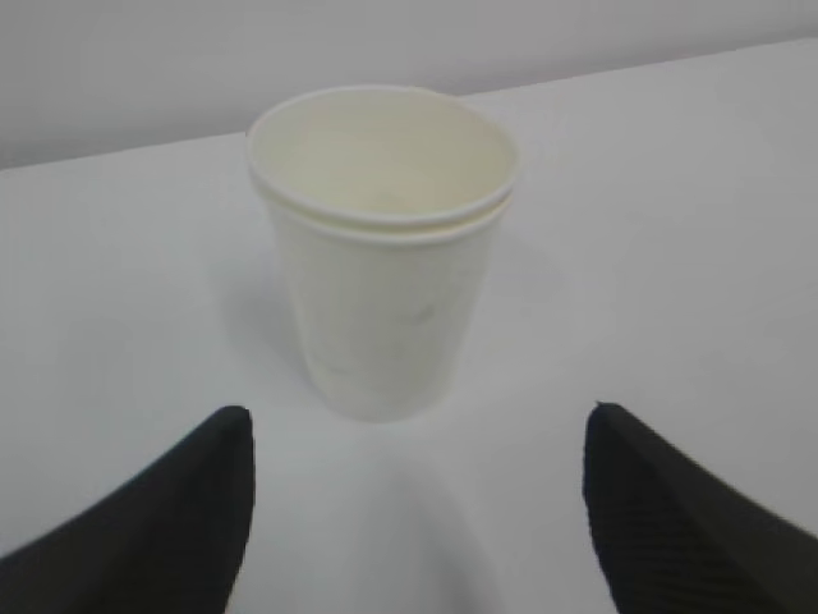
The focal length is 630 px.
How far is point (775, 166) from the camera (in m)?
0.353
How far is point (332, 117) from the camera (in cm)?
19.6
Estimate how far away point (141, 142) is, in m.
0.359
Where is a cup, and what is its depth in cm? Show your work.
Position in the image: (381, 182)
Endpoints: (361, 87), (448, 382)
Apparent span = √((448 − 361)² + (382 − 87)²) = 308 px
True span ≈ 10.0 cm
Distance from the camera = focal length × true span ÷ apparent span = 630 × 10.0 ÷ 308 = 20.5 cm
